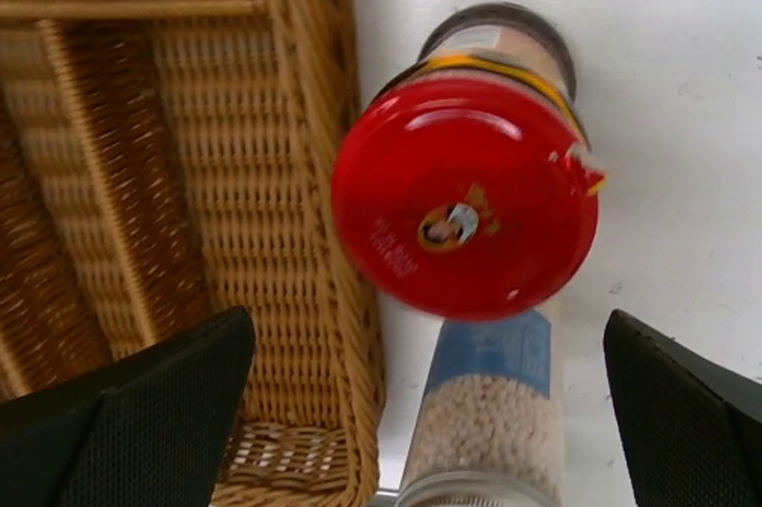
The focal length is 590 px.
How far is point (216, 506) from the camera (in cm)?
33.8
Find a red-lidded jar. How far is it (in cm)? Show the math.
Location: (467, 181)
Edge pixels: (387, 87), (582, 260)
Span in the image = √((582 - 387)² + (260 - 87)²) = 261 px
Real span ≈ 6.1 cm
Distance = focal length × real span / span in the image = 590 × 6.1 / 261 = 13.8 cm
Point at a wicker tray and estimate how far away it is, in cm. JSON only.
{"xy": [175, 80], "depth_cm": 27.0}
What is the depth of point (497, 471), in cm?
18.6
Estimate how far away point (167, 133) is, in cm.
28.1
